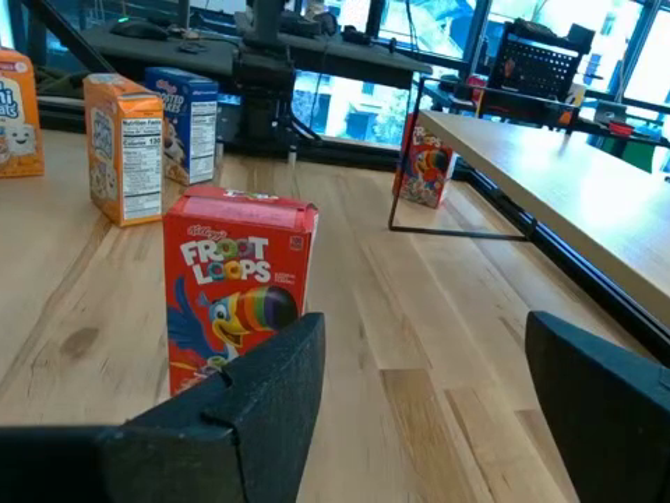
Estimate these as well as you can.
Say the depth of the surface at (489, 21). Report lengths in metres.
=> about 3.561 m
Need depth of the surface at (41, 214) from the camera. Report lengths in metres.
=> about 0.459 m
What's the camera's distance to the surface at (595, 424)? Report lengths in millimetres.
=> about 71 mm
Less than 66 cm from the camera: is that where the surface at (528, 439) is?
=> yes
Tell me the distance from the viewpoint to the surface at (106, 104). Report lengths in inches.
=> about 16.4 in
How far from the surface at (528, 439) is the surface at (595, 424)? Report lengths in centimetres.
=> about 25.3 cm
